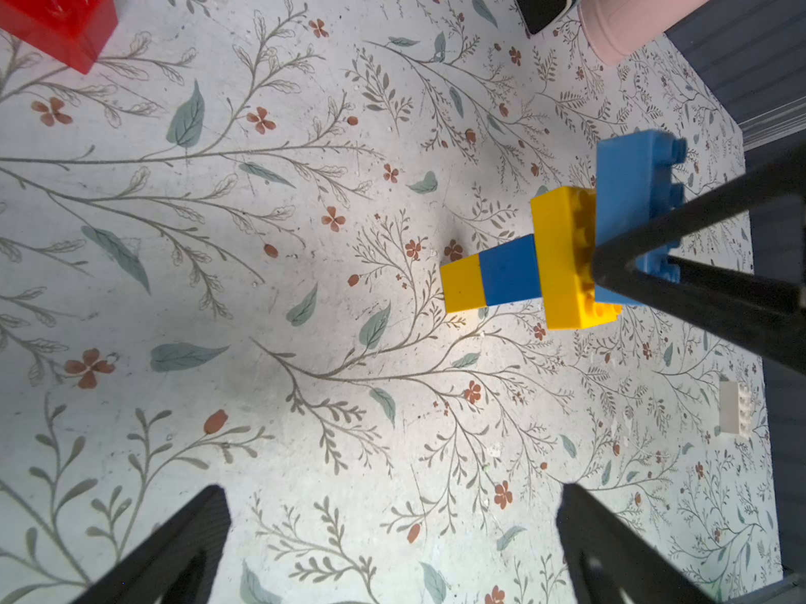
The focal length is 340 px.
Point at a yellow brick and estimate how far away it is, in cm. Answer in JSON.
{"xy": [562, 209], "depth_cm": 14.2}
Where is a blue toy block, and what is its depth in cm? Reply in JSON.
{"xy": [508, 262], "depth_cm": 18.3}
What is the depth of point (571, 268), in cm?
14.5
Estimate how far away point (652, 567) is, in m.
0.066
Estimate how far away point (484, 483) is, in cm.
24.2
